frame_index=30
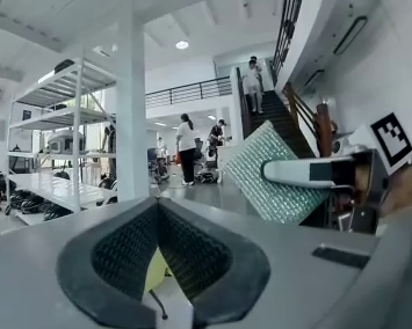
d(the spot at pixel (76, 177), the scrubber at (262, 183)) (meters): 1.46
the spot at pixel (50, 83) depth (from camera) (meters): 1.29
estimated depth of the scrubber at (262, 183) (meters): 0.22
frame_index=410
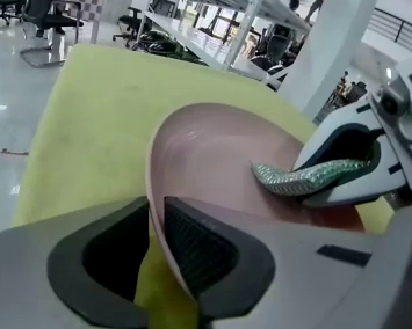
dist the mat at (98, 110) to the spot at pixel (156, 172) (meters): 0.11
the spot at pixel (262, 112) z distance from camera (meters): 0.40
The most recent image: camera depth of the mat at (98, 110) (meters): 0.16
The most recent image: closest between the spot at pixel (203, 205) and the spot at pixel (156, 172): spot at pixel (203, 205)
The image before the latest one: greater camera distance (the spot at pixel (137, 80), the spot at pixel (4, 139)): spot at pixel (4, 139)
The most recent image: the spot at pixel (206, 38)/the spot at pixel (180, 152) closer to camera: spot at pixel (180, 152)
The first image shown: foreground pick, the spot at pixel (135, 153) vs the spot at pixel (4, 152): spot at pixel (135, 153)
